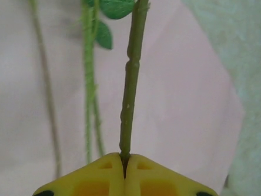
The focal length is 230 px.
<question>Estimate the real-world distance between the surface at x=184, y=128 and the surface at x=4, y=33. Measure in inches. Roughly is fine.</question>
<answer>10in.</answer>
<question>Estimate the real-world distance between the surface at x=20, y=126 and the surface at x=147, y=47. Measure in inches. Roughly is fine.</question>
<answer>7in.</answer>
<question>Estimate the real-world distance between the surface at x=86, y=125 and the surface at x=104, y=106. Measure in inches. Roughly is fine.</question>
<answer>1in.</answer>
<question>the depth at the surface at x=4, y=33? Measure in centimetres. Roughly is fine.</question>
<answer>19cm.</answer>
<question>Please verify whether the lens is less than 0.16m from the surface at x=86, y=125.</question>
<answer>No.</answer>
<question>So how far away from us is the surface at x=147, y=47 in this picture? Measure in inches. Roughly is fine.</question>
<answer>11in.</answer>
